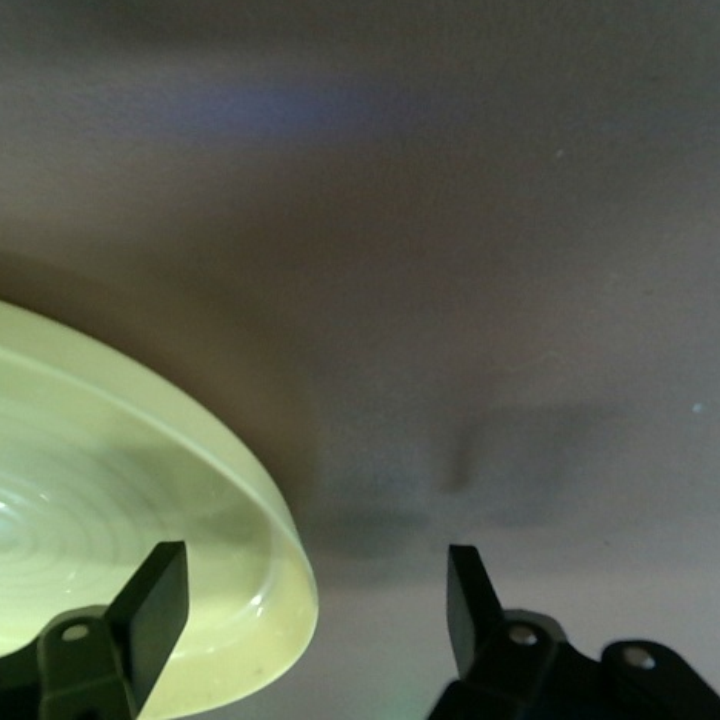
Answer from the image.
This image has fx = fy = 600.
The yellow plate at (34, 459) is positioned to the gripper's left.
